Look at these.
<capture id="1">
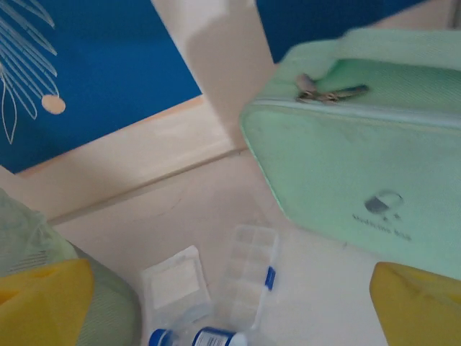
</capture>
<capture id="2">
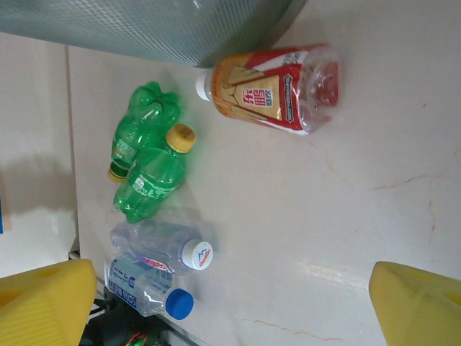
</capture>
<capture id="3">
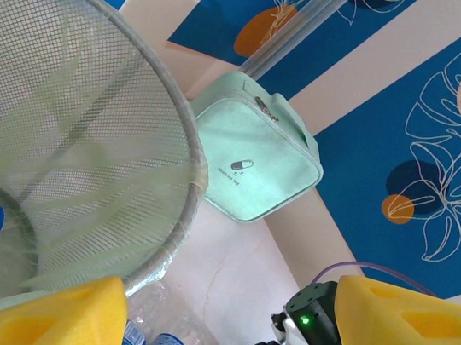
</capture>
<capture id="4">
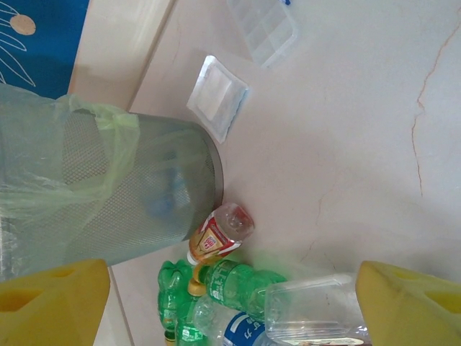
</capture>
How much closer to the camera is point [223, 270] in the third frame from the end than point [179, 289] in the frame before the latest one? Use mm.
196mm
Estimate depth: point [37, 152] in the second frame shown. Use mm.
642mm
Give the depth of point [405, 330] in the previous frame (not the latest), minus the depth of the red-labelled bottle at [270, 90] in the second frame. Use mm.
-136mm
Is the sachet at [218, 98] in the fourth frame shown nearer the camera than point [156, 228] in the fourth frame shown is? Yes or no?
No
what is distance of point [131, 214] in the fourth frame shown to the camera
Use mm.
339mm
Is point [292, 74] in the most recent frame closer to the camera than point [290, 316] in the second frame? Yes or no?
No
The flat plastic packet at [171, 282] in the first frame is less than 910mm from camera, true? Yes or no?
Yes
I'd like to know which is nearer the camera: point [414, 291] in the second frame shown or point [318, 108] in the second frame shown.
Point [414, 291] in the second frame shown
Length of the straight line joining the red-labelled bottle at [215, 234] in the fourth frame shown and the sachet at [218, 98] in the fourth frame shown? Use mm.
208mm
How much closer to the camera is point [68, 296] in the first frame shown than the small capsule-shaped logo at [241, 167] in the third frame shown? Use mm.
523mm
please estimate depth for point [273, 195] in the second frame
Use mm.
276mm
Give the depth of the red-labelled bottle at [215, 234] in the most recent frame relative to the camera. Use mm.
375mm
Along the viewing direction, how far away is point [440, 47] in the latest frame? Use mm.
238mm
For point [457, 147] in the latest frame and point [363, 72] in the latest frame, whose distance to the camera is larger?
Point [363, 72] in the latest frame
